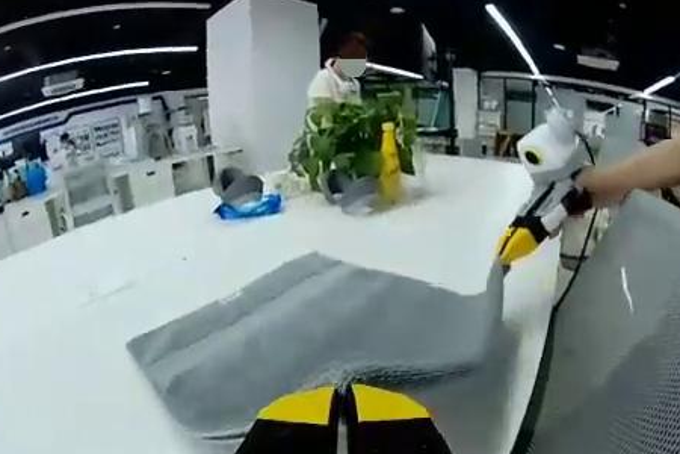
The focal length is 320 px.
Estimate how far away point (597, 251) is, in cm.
34.1
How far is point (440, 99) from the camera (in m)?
1.889
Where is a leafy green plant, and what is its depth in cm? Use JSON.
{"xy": [340, 138], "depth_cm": 81.1}
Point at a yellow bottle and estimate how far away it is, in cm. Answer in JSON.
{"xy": [390, 176], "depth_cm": 81.5}
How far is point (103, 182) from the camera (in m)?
2.018
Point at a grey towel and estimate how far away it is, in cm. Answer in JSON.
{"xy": [324, 320], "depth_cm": 37.6}
